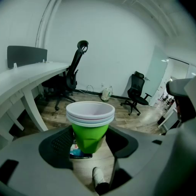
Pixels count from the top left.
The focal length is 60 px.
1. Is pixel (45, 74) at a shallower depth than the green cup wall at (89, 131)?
no
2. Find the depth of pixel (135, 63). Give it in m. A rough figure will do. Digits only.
1.45
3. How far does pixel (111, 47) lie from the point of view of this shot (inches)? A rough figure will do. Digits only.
44
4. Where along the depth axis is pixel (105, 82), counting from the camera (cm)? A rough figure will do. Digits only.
160
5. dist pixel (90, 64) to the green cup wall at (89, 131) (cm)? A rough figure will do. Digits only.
146
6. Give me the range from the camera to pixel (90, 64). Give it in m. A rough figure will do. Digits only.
1.25
